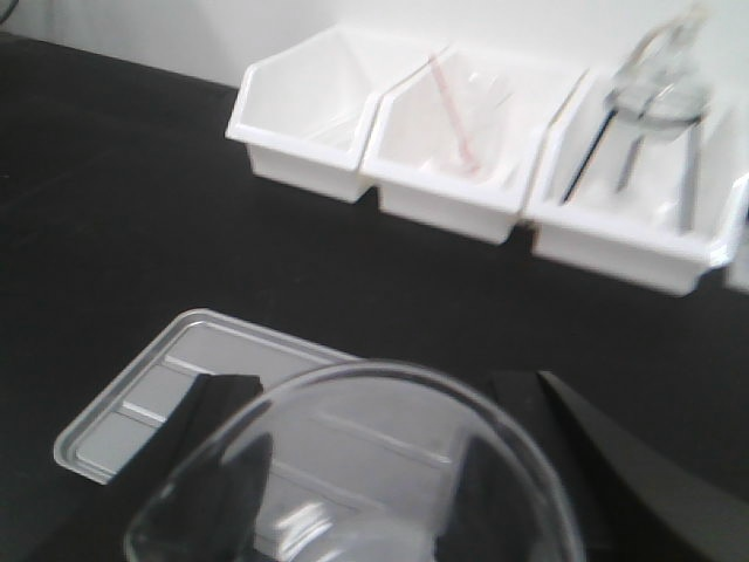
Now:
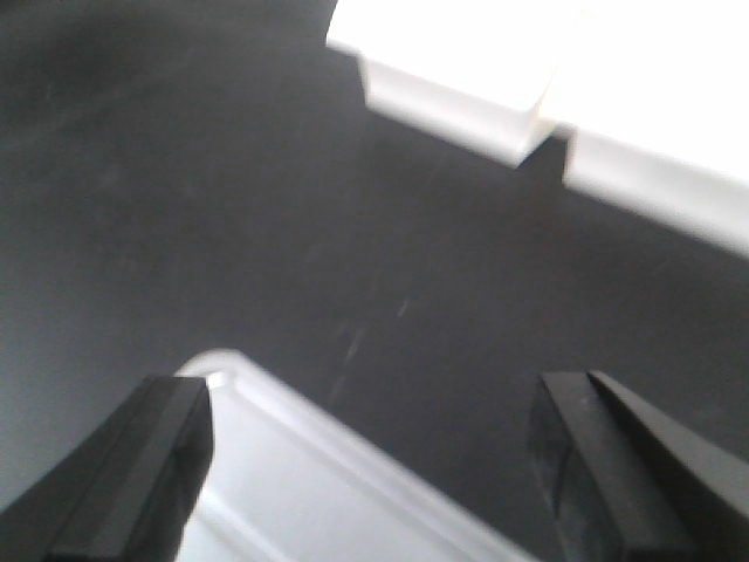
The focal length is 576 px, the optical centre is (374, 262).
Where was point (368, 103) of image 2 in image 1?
[254, 172]
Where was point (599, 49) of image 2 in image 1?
[388, 133]
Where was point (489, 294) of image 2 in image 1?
[345, 268]
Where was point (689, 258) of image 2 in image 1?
[450, 241]
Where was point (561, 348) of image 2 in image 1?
[385, 288]
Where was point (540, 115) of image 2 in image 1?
[361, 169]
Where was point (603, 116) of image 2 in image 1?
[394, 168]
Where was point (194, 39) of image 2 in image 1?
[114, 136]
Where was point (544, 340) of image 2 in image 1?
[376, 285]
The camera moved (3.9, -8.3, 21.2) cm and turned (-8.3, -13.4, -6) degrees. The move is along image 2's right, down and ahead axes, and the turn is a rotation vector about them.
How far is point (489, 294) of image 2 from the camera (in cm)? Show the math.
In image 1: (345, 268)
Lens distortion: small
With the camera's turn undone = (345, 268) rotated by (8.3, 13.4, 6) degrees = (485, 187)
Disparity in y = 187 − 294 = -107 px
Pixels from centre = 187 − 262 = -75 px
Depth = (focal length × move down − pixels from centre × move ahead) ÷ disparity = (576 × (-8.3) − (-75) × 21.2) ÷ (-107) = (-4780.8 − (-1590)) ÷ (-107) = -3190.8 ÷ (-107) = 29.8 cm
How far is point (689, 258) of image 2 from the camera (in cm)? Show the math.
In image 1: (450, 241)
Lens distortion: small
With the camera's turn undone = (450, 241) rotated by (8.3, 13.4, 6) degrees = (603, 168)
Disparity in y = 168 − 258 = -90 px
Pixels from centre = 168 − 262 = -94 px
Depth = (focal length × move down − pixels from centre × move ahead) ÷ disparity = (576 × (-8.3) − (-94) × 21.2) ÷ (-90) = (-4780.8 − (-1992.8)) ÷ (-90) = -2788 ÷ (-90) = 31.0 cm
